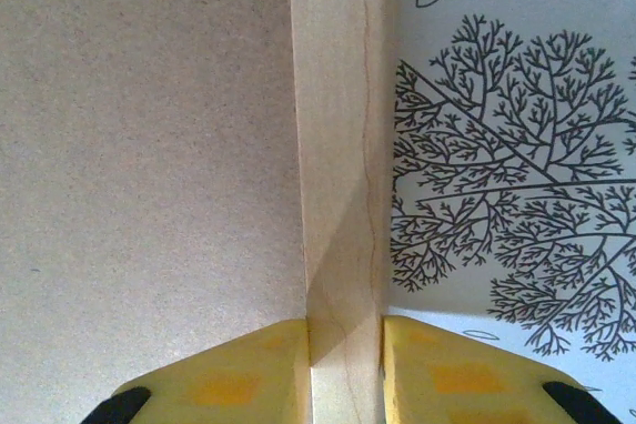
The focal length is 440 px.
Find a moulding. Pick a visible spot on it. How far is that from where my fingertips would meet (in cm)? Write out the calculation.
Where the fingertips would meet: pixel (343, 336), depth ~ 9.3 cm
Moulding: pixel (335, 106), depth ~ 8.1 cm
Ahead = object depth - fingertip depth = 8.1 - 9.3 = -1.2 cm
Right of the fingertips ~ -0.2 cm
Down from the fingertips ~ -4.8 cm
Straight-line distance = sqrt(ahead**2 + right**2 + down**2) = sqrt((-1.2)**2 + (-0.2)**2 + (-4.8)**2) = 5.0 cm
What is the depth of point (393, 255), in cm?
9.6
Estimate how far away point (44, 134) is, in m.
0.107
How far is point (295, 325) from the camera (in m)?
0.084
